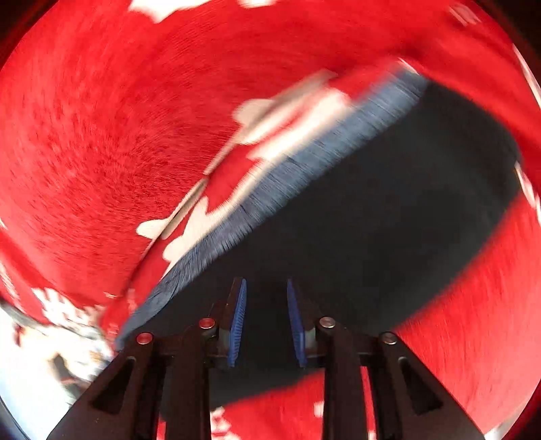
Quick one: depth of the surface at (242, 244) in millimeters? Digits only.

195

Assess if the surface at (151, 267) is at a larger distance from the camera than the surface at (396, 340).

yes

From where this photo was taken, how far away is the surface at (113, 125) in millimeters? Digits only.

123

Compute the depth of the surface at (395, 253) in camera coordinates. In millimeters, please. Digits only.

124

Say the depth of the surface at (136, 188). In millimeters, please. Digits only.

192

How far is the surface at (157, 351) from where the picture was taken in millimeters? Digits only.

64

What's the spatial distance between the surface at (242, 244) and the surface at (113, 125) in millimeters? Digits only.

165

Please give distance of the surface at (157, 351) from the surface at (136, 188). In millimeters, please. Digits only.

188

